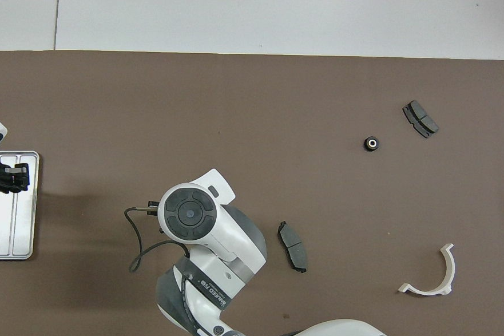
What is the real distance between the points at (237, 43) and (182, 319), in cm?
68.4
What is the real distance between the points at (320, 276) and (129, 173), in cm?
48.3
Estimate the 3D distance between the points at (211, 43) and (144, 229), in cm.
47.0
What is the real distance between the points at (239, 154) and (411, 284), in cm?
47.1
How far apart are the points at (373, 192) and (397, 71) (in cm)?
30.0
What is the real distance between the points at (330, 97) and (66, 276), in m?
0.73
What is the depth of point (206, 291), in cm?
54.4
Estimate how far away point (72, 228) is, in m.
0.87
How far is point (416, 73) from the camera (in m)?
0.93
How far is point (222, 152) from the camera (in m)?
0.90
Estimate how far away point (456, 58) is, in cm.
93.3
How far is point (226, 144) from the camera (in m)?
0.90
